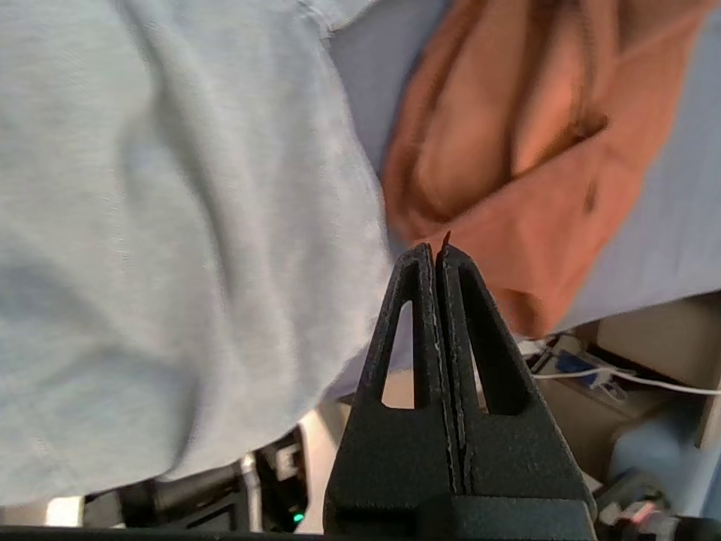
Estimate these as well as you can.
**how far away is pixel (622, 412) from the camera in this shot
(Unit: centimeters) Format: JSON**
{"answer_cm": 128.7}

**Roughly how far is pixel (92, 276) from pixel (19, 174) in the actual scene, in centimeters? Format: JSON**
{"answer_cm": 4.7}

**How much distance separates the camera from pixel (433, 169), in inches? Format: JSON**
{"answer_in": 12.5}

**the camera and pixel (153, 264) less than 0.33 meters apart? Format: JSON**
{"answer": true}

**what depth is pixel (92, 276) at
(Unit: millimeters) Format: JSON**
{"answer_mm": 208}

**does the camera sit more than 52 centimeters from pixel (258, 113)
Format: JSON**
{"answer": false}

